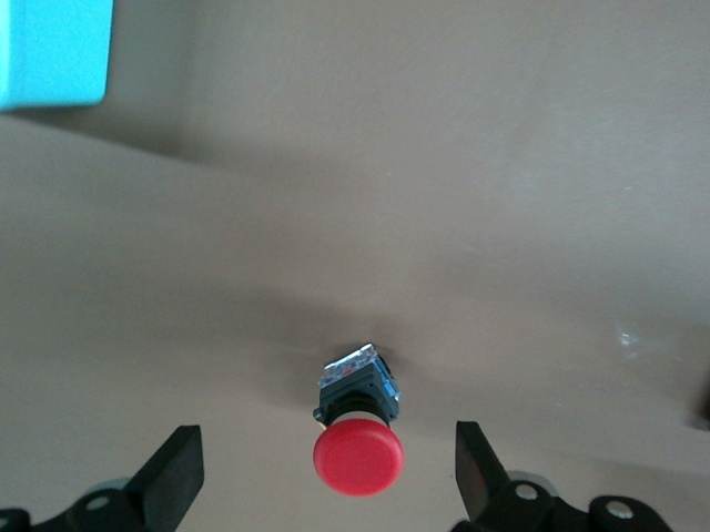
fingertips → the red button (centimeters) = 3
